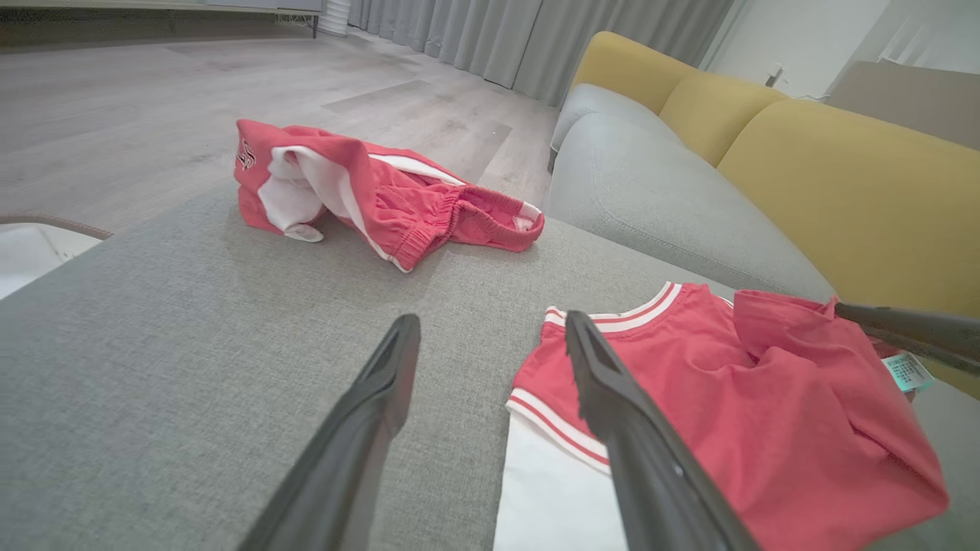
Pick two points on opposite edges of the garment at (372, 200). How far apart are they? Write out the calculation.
Physical size: about 23.4 cm
Opposite edges: (237, 160), (527, 247)
Apparent size = sqrt((527 - 237)^2 + (247 - 160)^2) = 303 px
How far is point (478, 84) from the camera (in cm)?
306.8
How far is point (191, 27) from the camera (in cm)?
183.3
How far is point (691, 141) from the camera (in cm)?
178.7
